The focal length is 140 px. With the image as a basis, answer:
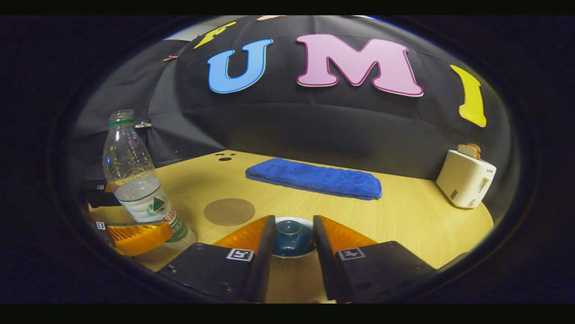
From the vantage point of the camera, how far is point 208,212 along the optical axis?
0.226m

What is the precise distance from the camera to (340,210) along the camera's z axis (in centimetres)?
25.0

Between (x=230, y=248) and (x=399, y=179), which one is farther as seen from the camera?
(x=399, y=179)

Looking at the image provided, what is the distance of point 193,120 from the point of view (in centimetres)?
56.5

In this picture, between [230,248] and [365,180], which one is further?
[365,180]

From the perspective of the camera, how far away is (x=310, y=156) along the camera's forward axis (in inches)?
19.98

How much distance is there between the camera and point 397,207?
9.06 inches

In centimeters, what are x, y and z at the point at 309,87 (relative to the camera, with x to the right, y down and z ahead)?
(6.6, -26.3, 37.9)

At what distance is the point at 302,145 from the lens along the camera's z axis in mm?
499

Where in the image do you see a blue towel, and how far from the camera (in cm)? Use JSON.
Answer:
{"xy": [315, 178], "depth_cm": 36.6}

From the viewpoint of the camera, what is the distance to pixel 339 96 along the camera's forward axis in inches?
14.09

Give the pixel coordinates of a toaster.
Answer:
[465,178]

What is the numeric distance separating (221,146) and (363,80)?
70.2 cm

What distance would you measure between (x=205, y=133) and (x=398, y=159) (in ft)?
2.800

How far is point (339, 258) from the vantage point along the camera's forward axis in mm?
56

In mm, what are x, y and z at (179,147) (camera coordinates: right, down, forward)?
(-602, -104, 599)

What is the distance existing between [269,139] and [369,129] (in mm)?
362

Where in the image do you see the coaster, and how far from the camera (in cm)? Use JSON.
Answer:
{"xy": [229, 211], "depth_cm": 23.7}

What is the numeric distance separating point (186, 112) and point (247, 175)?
57.4cm

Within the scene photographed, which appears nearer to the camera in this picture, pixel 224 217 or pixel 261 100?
pixel 224 217

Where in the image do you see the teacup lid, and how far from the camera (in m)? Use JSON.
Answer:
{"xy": [291, 232], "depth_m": 0.117}
